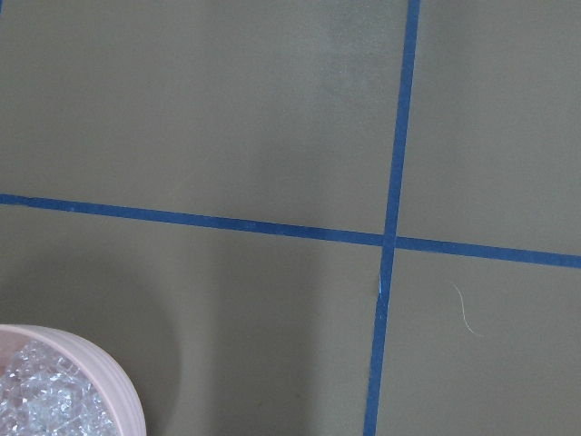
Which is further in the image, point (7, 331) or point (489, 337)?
point (489, 337)

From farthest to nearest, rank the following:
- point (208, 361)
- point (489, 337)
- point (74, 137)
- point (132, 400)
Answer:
point (74, 137) → point (208, 361) → point (489, 337) → point (132, 400)

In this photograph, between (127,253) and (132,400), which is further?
(127,253)

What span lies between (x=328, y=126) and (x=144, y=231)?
0.622 ft

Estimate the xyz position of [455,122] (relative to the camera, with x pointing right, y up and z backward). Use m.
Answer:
(0.139, 0.080, -0.356)

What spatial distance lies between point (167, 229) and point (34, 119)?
0.171 meters

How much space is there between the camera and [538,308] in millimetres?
339

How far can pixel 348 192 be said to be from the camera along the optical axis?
1.190 feet

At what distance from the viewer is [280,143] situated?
0.372m

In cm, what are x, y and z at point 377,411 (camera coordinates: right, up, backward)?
(7.1, -16.1, -34.8)

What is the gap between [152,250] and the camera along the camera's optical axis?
0.379 meters

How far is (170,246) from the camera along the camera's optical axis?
378 millimetres

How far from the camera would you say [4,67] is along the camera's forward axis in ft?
1.340

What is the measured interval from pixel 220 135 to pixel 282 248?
0.116 m

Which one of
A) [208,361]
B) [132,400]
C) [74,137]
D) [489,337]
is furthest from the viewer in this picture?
[74,137]

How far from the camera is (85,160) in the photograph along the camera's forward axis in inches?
15.44

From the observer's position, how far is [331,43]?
373 millimetres

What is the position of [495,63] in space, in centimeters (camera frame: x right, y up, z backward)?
(17.3, 13.0, -35.5)

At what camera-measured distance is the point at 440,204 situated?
0.353 metres

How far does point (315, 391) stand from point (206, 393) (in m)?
0.095

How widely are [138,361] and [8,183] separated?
211 mm

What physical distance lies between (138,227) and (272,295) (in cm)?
13.7
